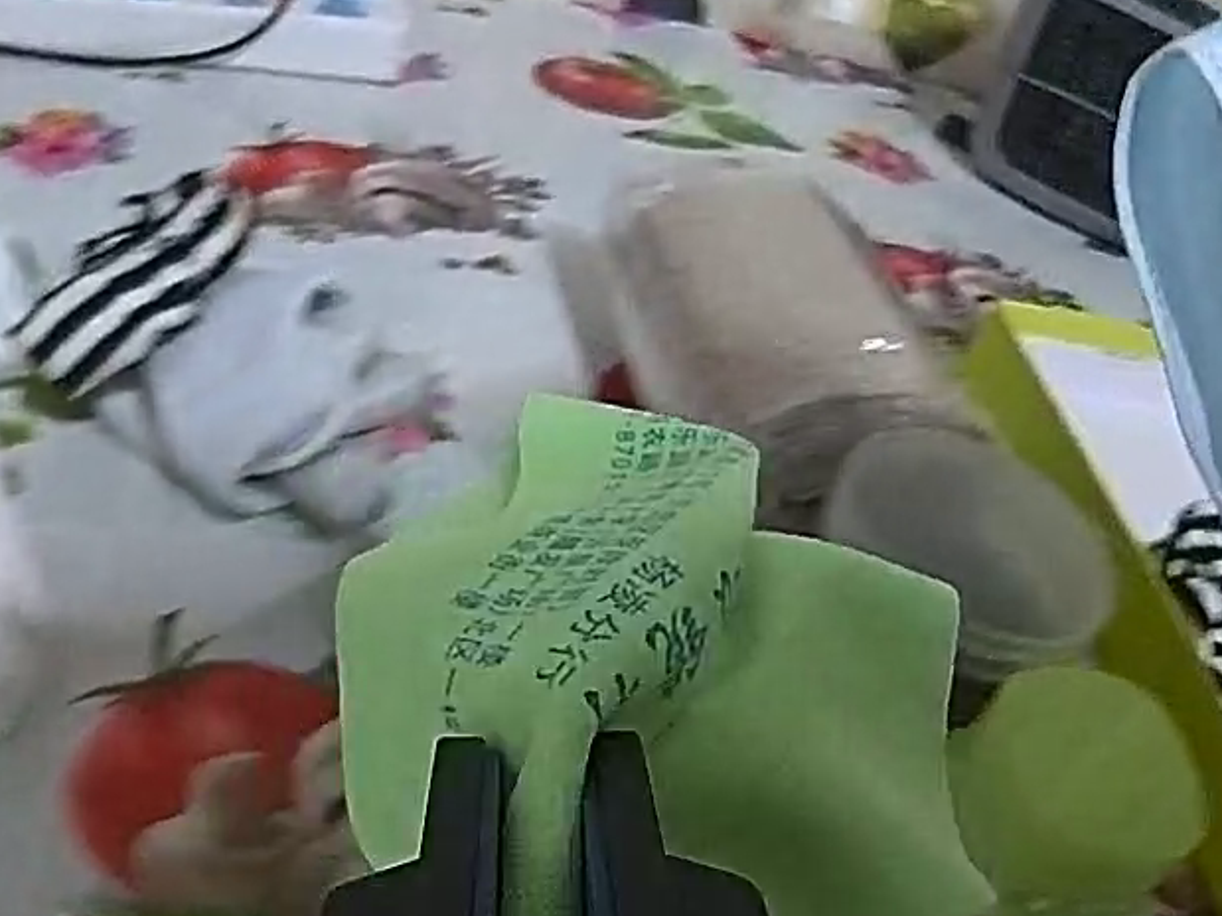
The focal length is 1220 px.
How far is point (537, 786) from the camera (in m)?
0.111
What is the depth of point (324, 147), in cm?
44.8
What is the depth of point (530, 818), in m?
0.109
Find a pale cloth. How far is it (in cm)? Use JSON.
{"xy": [291, 383], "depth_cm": 27.0}
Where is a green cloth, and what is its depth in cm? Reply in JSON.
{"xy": [646, 680], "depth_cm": 12.6}
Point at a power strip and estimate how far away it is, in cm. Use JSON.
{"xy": [133, 8], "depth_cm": 46.7}
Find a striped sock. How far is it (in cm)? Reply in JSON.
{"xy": [133, 305], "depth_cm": 26.4}
